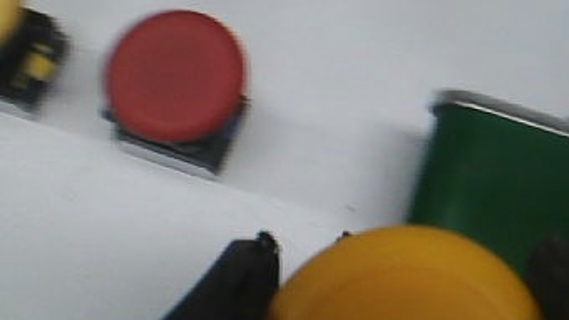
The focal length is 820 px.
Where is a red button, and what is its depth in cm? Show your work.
Pixel: (176, 67)
Edges: (106, 76), (245, 76)
Apparent size = 245 − 106 = 139 px
Actual size ≈ 3.7 cm
Depth = focal length × actual size ÷ apparent size = 820 × 3.7 ÷ 139 = 21.8 cm
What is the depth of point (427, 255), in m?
0.109
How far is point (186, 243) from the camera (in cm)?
28.7
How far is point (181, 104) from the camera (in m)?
0.225
